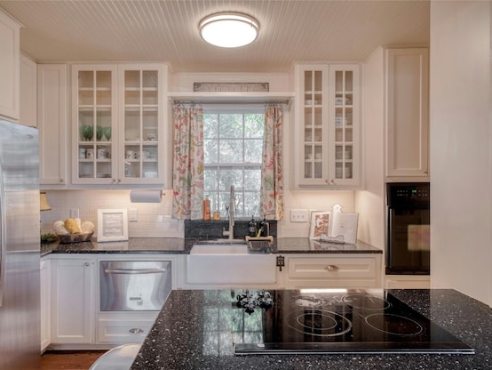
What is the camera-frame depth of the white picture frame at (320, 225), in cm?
290.4
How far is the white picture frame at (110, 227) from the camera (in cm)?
282.0
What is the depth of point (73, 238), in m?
2.719
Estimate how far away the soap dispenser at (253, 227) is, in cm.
290.6
